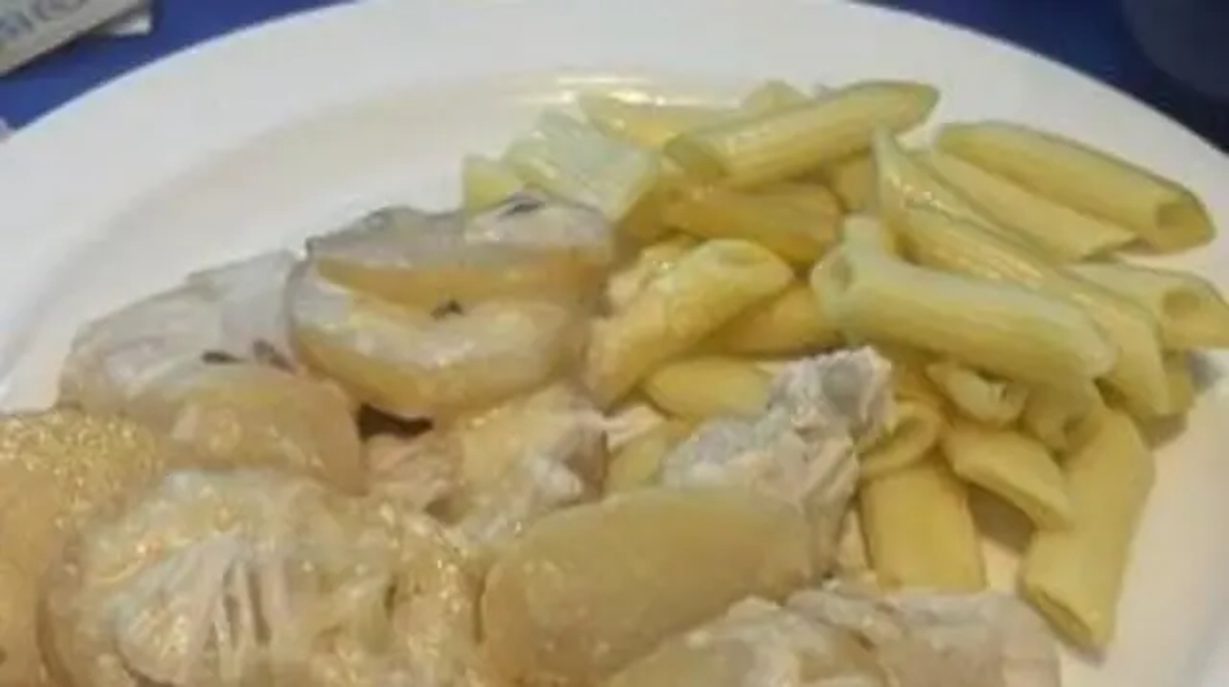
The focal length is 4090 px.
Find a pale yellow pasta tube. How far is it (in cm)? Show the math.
Position in the image: (961, 319)
Edges: (811, 277), (1110, 361)
Apparent size = √((1110 − 811)² + (361 − 277)²) = 311 px
Real size ≈ 4.8 cm
Depth = focal length × real size / apparent size = 4090 × 4.8 / 311 = 63.1 cm
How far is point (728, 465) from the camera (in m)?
0.611
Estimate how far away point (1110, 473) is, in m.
0.630
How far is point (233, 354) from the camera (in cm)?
64.9
